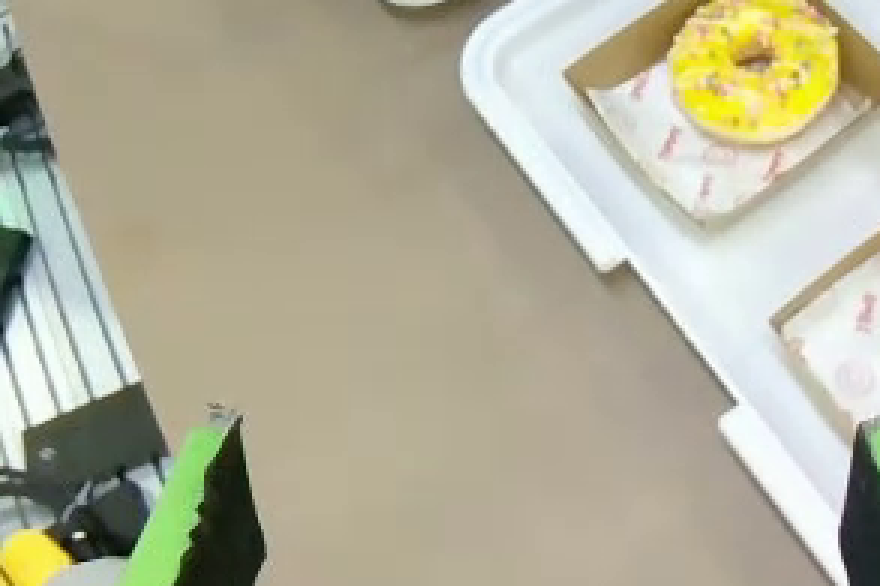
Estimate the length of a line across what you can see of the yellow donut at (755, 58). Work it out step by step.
Actual size ~ 9.1 cm
Opposite edges: (671, 69), (836, 69)
Size in pixels = 836 - 671 = 165 px
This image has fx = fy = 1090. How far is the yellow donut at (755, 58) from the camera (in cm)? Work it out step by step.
Distance = focal length * actual size / size in pixels = 1090 * 9.1 / 165 = 60.1 cm
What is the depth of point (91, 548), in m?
0.68
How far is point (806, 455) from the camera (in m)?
0.49
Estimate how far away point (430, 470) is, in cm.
54.0
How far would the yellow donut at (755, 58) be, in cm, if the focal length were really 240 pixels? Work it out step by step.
Distance = focal length * actual size / size in pixels = 240 * 9.1 / 165 = 13.2 cm
